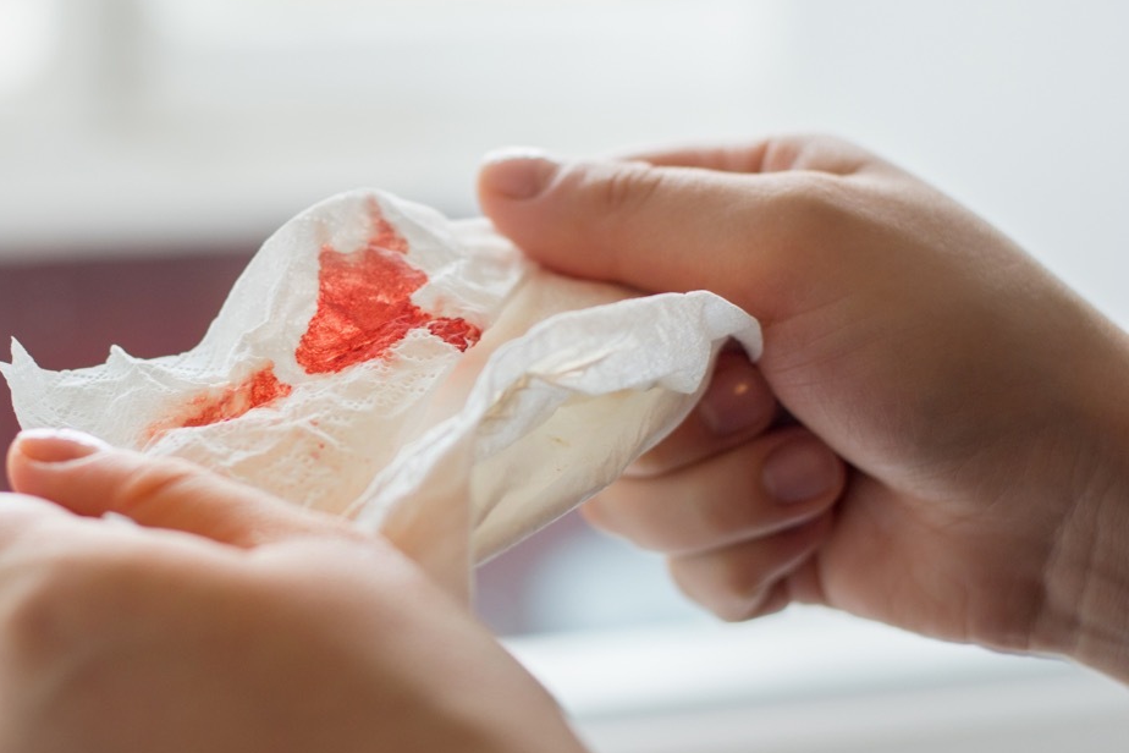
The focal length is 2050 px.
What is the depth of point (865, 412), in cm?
41.6
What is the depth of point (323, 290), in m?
0.370
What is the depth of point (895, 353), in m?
0.406
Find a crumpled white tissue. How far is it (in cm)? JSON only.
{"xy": [409, 380], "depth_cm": 35.6}
